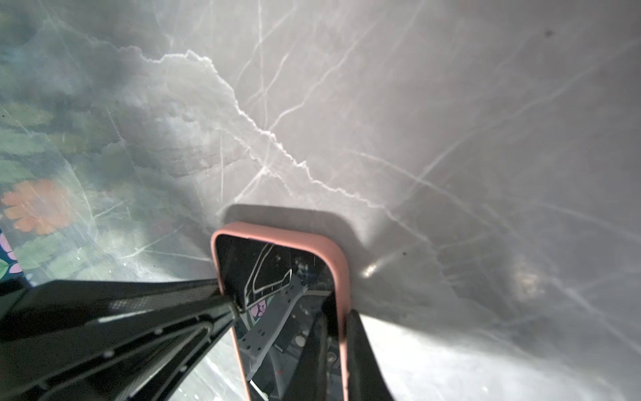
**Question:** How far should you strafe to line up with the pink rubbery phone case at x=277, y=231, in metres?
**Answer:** 0.025 metres left.

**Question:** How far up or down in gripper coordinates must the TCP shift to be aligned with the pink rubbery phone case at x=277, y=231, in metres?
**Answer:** 0.026 metres up.

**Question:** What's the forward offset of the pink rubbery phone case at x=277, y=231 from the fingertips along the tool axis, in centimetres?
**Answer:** ~2.4 centimetres.

